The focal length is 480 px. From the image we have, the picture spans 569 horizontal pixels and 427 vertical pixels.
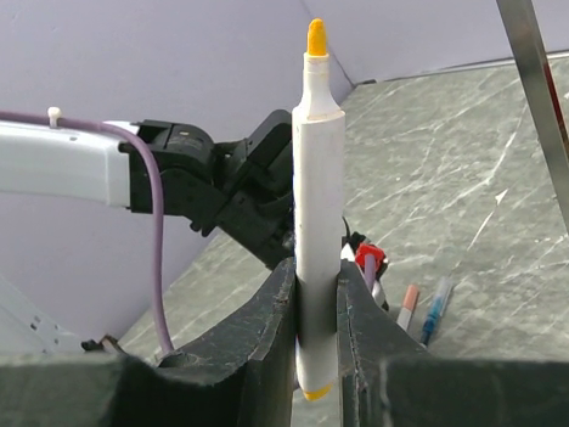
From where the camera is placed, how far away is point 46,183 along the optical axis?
1.279 ft

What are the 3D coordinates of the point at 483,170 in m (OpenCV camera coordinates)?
(0.256, -0.055, 0.592)

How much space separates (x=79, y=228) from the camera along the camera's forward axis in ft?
2.657

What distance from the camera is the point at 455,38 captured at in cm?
82.1

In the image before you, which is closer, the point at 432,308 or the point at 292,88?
the point at 432,308

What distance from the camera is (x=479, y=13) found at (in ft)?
2.467

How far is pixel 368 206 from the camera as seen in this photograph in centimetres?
68.7

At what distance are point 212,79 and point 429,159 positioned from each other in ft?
1.459

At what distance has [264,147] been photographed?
0.391 meters

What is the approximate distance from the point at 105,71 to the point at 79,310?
39.6 centimetres

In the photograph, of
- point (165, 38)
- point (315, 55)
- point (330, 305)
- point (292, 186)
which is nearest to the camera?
point (315, 55)

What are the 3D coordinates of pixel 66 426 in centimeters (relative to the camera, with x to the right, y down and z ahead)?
(-1.4, 1.4, 3.3)

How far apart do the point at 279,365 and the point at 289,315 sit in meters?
0.017

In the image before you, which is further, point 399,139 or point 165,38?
point 165,38

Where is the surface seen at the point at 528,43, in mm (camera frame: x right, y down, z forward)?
(170, -119, 317)

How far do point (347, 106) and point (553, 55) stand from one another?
0.419m

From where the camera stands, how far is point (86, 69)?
0.791 meters

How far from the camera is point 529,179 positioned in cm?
53.4

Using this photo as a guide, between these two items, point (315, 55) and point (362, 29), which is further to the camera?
point (362, 29)

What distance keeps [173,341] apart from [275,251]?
0.381 m

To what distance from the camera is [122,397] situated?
0.037 meters

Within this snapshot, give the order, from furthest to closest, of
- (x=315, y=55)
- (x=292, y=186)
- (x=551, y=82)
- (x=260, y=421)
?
(x=292, y=186)
(x=551, y=82)
(x=315, y=55)
(x=260, y=421)

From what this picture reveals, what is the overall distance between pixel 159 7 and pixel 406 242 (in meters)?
0.591
